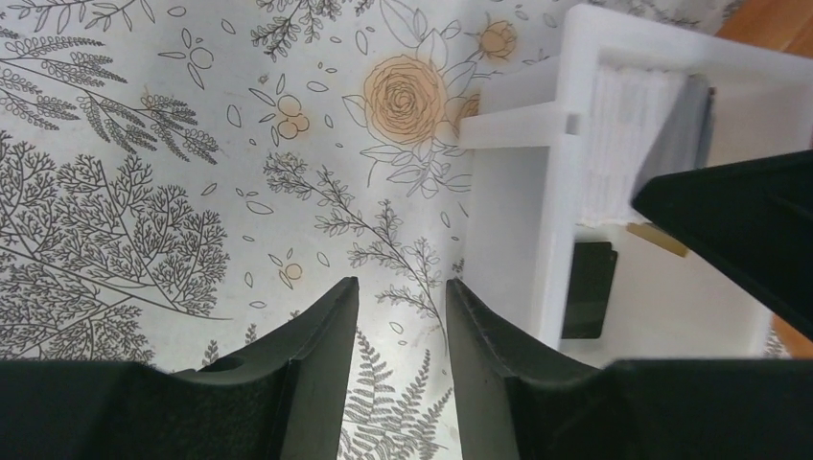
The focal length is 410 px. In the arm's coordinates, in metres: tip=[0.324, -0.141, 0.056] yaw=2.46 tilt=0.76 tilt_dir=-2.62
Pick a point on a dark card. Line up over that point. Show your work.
Dark card: pixel (587, 287)
Where the gripper would land: (369, 256)
Offset right in the picture ~ 0.125 m
Offset up in the picture ~ -0.026 m
Picture right, in the arm's axes = (cos(yaw), sin(yaw)) = (cos(2.46), sin(2.46)) = (-0.777, 0.630)
Picture up, in the arm's axes = (-sin(yaw), cos(yaw)) = (-0.630, -0.777)
Move = offset right * picture right + offset up * picture up = 0.125 * (-0.777, 0.630) + (-0.026) * (-0.630, -0.777) = (-0.081, 0.099) m
Target = tip + move = (0.324, -0.141) + (-0.081, 0.099) = (0.243, -0.042) m
Distance to move = sqrt((-0.081)**2 + 0.099**2) = 0.128 m
Lined up to begin with (within 0.02 m)? 0.128 >= 0.02, so no
